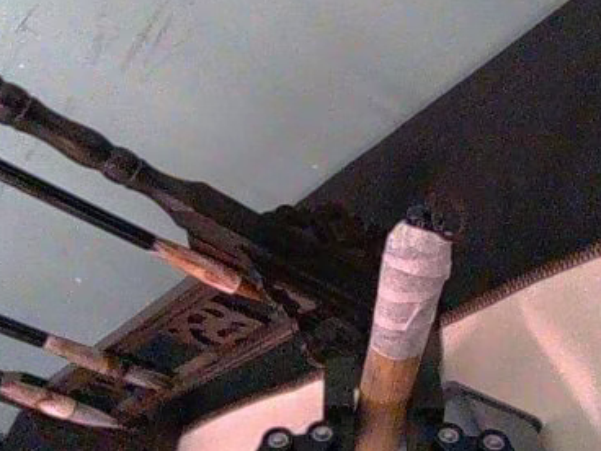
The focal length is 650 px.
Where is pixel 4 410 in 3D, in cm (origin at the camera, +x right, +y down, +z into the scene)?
(-42.4, 26.5, 97.9)

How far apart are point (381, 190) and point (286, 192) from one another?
110mm

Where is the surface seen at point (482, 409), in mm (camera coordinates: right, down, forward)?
(60, 61, 213)

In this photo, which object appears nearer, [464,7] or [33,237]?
[464,7]

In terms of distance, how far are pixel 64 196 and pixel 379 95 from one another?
230 millimetres

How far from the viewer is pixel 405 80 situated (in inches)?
15.44

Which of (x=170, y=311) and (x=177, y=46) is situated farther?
(x=177, y=46)

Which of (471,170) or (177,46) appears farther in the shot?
(177,46)

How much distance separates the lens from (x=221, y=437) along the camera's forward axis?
0.429m

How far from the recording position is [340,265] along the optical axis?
0.276 meters

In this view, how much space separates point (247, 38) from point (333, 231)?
0.514 feet

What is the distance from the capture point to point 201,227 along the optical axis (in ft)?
0.805

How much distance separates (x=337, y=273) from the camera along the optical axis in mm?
273

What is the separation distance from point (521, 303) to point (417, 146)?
14.8cm

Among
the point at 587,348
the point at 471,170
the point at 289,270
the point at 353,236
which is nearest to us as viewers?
the point at 587,348

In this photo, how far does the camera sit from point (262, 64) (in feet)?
1.302

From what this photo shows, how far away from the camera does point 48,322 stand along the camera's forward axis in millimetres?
723

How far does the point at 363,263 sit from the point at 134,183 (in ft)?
0.352

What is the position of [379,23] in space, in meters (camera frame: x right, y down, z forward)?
(0.046, -0.116, 0.361)

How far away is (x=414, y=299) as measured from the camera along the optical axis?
0.435 feet

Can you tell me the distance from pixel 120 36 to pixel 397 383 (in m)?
0.317

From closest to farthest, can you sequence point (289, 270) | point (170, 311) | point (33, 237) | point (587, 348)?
point (587, 348), point (289, 270), point (170, 311), point (33, 237)

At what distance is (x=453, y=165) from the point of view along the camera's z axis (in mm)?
350
